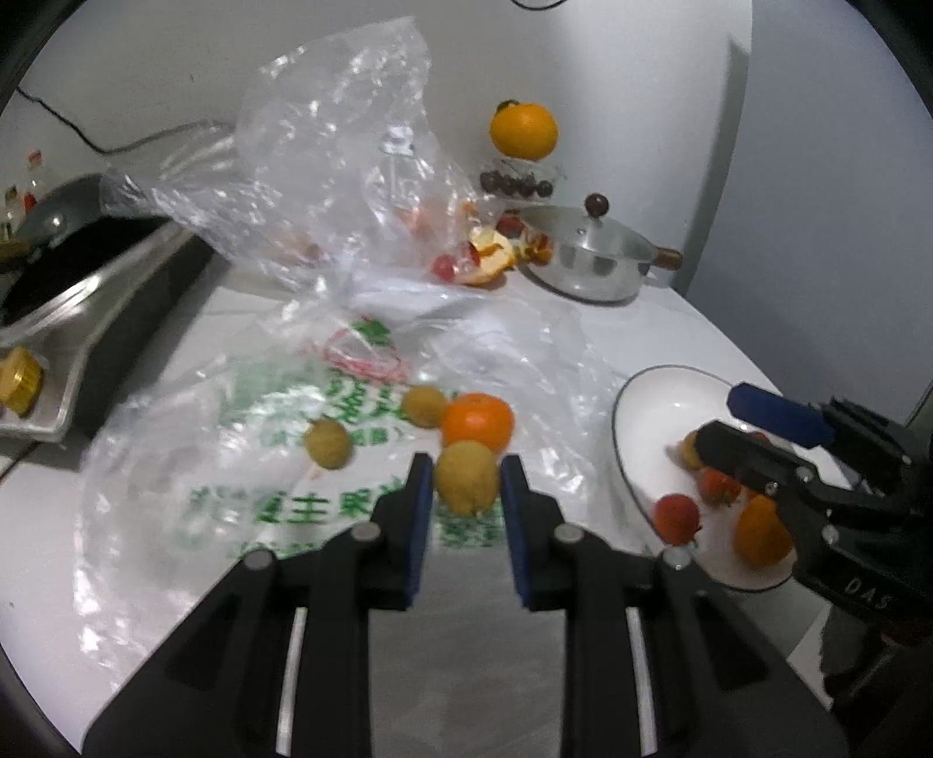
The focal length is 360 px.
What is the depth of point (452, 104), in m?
0.435
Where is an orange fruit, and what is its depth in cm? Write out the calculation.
Location: (477, 417)
Edges: (443, 417), (513, 427)
Apparent span = sqrt((513 - 443)**2 + (427 - 417)**2) = 71 px
True span ~ 3.7 cm
Distance = focal length * true span / apparent span = 360 * 3.7 / 71 = 18.8 cm
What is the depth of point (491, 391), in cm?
21.9
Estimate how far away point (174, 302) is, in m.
0.274
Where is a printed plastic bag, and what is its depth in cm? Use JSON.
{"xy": [332, 169], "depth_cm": 23.1}
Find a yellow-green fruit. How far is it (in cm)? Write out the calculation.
Location: (465, 472)
Edges: (466, 440), (466, 516)
Apparent span = 516 - 440 = 76 px
True span ~ 2.5 cm
Distance = focal length * true span / apparent span = 360 * 2.5 / 76 = 11.8 cm
